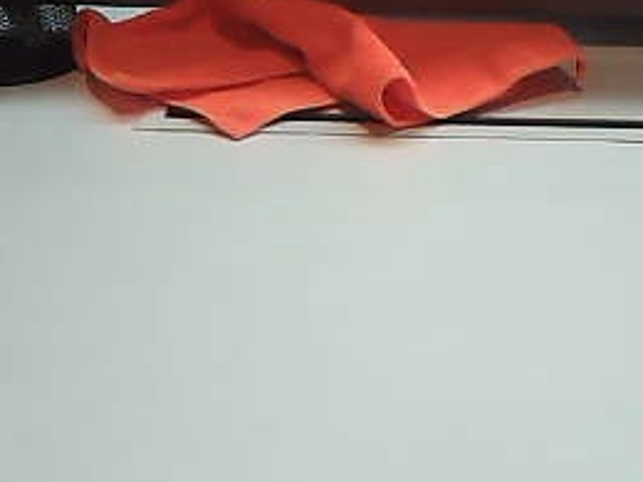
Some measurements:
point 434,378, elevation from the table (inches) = 0.0
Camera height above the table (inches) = 9.2
